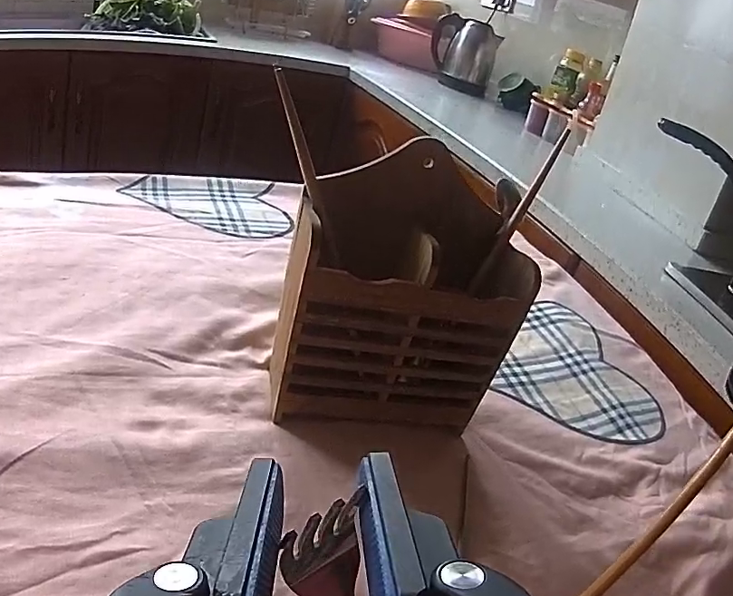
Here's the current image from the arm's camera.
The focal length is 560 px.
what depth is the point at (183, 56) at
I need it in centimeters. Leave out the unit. 122.6
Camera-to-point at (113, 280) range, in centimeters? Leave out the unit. 43.0
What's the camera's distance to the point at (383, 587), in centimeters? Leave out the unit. 7.8
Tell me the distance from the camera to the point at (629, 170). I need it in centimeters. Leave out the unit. 100.5
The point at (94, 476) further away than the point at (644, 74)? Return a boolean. false
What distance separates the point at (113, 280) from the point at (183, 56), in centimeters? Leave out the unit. 101.0
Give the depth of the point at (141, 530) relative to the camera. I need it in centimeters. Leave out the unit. 25.6
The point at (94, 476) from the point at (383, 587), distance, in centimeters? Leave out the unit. 25.5
